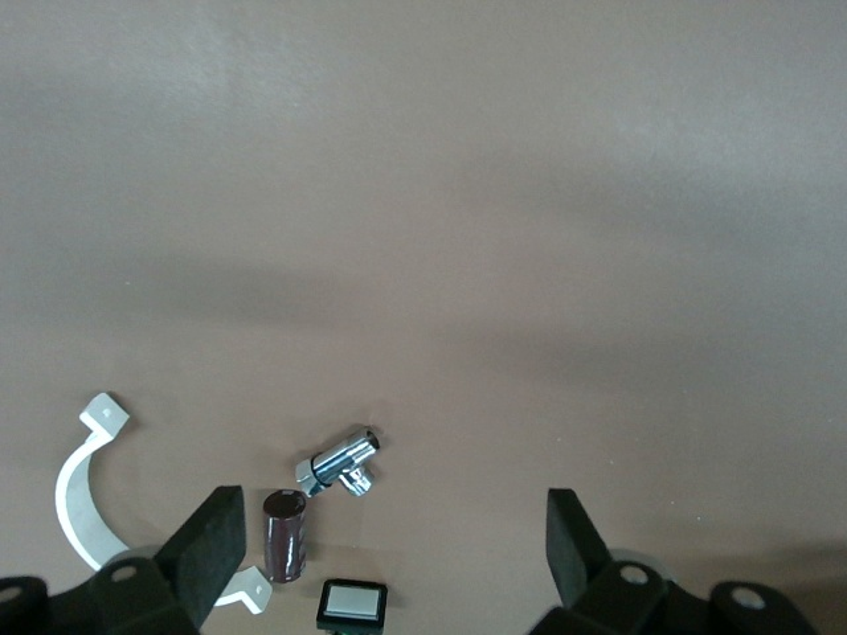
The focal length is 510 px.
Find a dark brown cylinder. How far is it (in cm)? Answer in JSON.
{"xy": [286, 535], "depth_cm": 35.4}
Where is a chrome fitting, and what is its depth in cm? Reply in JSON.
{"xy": [342, 465], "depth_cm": 34.0}
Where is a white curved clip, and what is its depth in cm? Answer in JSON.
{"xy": [80, 498], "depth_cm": 36.7}
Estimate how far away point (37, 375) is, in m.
0.344
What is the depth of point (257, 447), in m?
0.360
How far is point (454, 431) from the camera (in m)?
0.351
